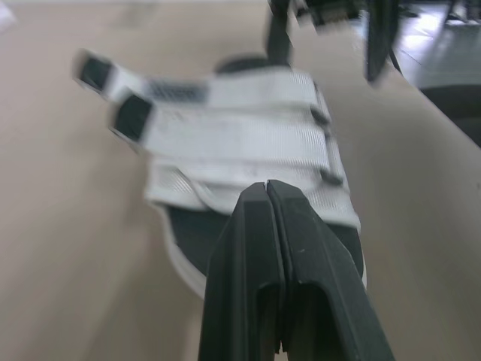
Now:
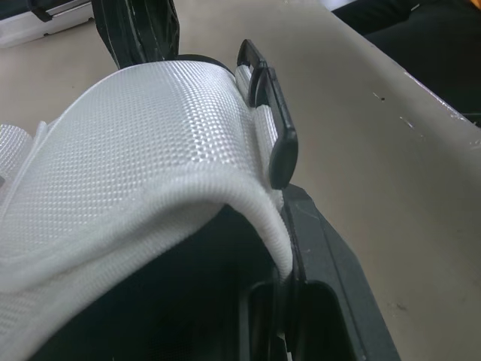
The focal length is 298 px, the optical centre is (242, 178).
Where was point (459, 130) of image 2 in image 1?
out of view
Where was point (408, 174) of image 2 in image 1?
out of view
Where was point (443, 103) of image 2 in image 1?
out of view
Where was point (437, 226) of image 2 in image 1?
out of view
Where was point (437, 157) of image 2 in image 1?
out of view
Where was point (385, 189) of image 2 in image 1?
out of view
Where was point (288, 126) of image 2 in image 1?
moved
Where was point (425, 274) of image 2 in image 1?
out of view
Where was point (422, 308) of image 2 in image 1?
out of view
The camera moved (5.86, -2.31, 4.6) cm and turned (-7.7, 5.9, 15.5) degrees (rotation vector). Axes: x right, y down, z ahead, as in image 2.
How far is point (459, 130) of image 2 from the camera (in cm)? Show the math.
In image 1: out of view, so can't triangulate
Estimated depth ≈ 14.5 cm
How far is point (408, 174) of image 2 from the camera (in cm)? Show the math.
In image 1: out of view, so can't triangulate
Estimated depth ≈ 13.3 cm
